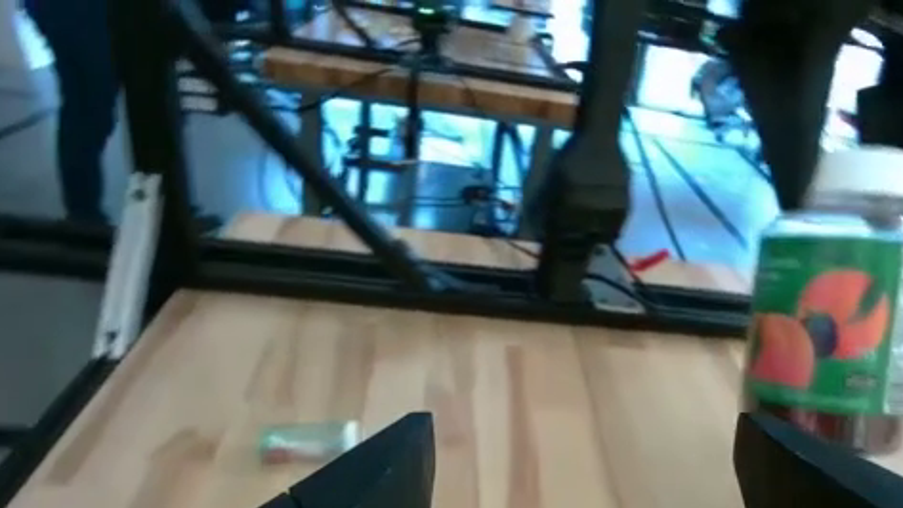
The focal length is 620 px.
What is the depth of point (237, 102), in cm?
48.8
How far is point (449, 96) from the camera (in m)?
1.478
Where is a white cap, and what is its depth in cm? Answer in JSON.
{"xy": [871, 170], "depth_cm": 22.6}
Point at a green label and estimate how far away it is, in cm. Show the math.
Position in the image: (827, 279)
Endpoints: (821, 410), (830, 238)
Apparent span = sqrt((830 - 821)^2 + (410 - 238)^2) = 172 px
True span: about 6.4 cm
Depth = focal length * true span / apparent span = 620 * 6.4 / 172 = 23.1 cm
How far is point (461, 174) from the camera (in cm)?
297.0
